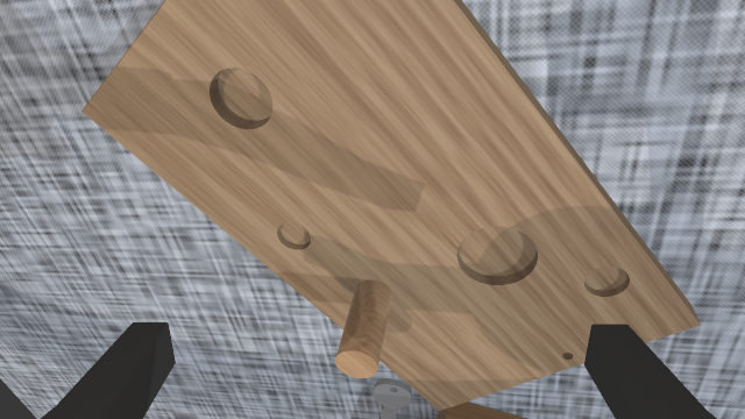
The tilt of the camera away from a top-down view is 38°.
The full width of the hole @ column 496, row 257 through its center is 2.8 centimeters.
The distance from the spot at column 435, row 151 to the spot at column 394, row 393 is 14.3 centimeters.
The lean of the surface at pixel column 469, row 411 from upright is 0°.
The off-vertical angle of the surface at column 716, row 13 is 90°.
